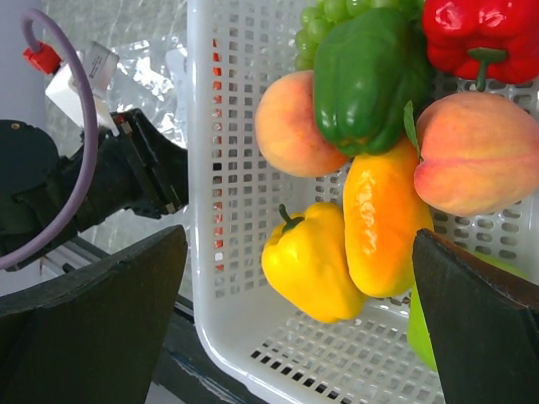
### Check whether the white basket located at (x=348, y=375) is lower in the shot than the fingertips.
Yes.

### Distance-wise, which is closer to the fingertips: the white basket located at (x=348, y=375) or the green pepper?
The green pepper, it's closer.

